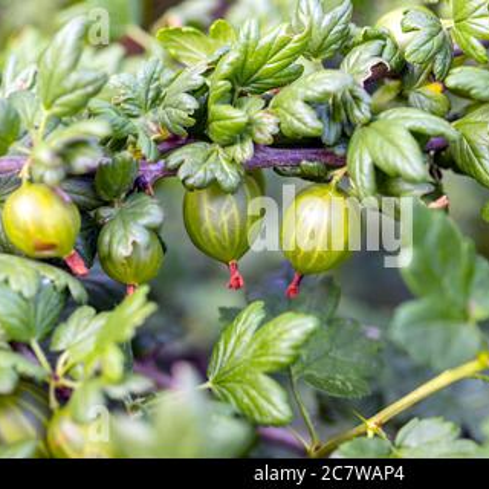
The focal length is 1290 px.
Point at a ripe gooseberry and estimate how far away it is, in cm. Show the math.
Position in the image: (223, 223)
Opposite edges: (216, 182), (231, 288)
Apparent span = √((231 - 216)² + (288 - 182)²) = 107 px
Real span ≈ 2.5 cm
Depth = focal length · real span / apparent span = 1290 · 2.5 / 107 = 30.1 cm
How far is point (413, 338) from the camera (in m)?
0.234
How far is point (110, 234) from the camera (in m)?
0.285
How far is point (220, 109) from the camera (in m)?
0.283
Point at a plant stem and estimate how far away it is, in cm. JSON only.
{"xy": [425, 393], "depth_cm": 26.8}
